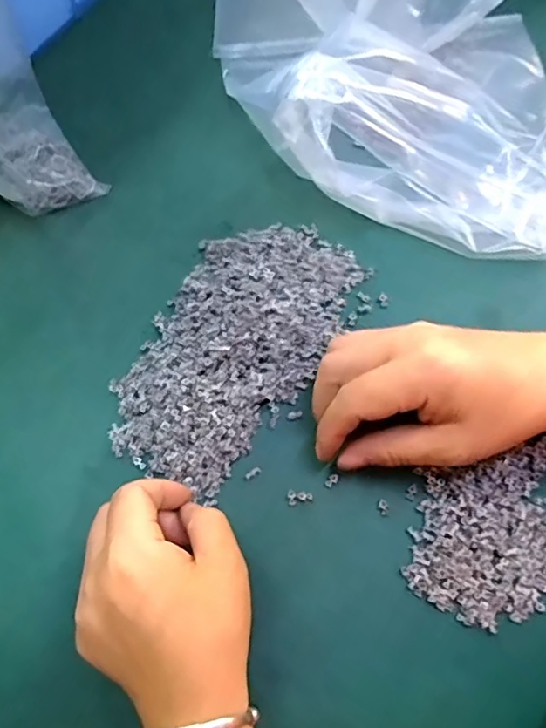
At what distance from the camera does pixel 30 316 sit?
1.111 feet

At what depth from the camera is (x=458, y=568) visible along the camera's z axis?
11.45 inches

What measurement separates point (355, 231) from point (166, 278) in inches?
4.93

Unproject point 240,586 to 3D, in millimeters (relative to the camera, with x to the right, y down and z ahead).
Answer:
(-16, 103, 244)

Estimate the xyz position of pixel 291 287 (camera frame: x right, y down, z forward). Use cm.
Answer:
(0.9, -4.5, 34.6)

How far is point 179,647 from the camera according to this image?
214 mm

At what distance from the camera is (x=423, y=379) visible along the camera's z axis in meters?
0.260

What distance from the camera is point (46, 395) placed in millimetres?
318

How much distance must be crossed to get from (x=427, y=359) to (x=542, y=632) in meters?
0.155

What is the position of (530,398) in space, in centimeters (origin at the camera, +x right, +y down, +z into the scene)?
(11.4, 1.8, 26.4)

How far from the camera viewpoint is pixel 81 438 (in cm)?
31.0

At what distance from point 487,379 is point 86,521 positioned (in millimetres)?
218

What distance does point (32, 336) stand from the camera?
1.095 ft

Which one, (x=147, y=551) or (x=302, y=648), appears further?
(x=302, y=648)

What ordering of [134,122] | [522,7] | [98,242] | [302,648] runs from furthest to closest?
[522,7] > [134,122] > [98,242] > [302,648]

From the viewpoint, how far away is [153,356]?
12.88 inches

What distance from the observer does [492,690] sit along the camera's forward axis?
0.907 ft

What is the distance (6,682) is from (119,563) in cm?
10.8

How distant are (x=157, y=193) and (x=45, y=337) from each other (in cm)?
12.9

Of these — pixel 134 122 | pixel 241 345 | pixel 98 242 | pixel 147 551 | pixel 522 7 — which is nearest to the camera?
pixel 147 551

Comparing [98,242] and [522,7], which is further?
[522,7]

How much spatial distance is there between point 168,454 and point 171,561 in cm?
7.8

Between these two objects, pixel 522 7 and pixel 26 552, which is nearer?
pixel 26 552
